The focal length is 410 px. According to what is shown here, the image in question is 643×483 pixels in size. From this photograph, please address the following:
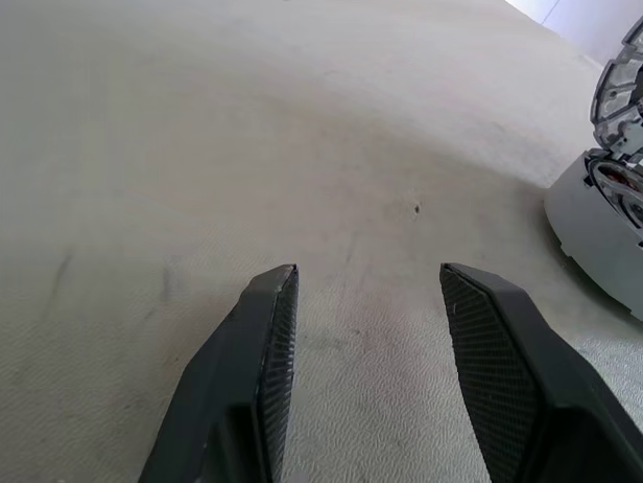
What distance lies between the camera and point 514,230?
0.615 ft

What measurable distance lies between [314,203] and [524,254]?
0.314 ft

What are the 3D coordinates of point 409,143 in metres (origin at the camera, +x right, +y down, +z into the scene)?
(0.044, -0.049, 0.206)

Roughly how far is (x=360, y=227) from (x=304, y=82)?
0.100 metres

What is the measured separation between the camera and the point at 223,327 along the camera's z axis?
0.240 ft

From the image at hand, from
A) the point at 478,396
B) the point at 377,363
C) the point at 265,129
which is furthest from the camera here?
the point at 265,129

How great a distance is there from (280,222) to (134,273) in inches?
1.94

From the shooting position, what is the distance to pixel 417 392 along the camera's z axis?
0.363 feet

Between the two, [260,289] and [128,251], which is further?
[128,251]

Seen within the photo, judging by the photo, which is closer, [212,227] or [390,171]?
[212,227]

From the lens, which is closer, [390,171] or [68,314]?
[68,314]

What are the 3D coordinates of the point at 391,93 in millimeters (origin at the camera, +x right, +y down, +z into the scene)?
(41, -86, 237)

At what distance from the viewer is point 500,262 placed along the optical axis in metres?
0.167

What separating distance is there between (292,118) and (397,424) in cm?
13.4

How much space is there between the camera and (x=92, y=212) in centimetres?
11.9

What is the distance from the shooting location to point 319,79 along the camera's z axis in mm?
219

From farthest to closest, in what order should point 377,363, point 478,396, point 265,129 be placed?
point 265,129 > point 377,363 > point 478,396

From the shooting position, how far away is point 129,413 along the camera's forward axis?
8.8 cm

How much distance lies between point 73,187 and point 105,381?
62mm

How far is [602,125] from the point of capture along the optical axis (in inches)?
7.90

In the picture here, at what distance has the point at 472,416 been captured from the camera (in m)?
0.089

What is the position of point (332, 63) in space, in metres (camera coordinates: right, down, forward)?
(0.006, -0.104, 0.238)

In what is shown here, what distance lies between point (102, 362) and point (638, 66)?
0.237m
